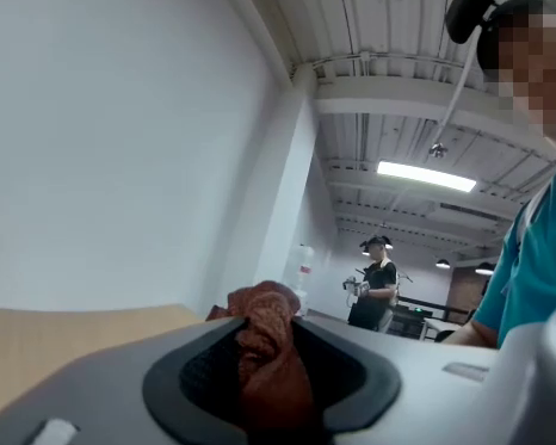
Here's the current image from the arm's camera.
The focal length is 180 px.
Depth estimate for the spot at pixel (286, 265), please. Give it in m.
It's 1.761 m away.

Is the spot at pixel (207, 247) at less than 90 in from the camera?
yes

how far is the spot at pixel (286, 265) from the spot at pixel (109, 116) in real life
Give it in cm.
Close to 170.2 cm.

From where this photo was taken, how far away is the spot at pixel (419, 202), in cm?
It's roughly 324.8 cm from the lens.

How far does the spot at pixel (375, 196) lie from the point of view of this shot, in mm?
The spot at pixel (375, 196) sits about 3735 mm away.

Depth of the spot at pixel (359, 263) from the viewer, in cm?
About 446.6 cm from the camera.

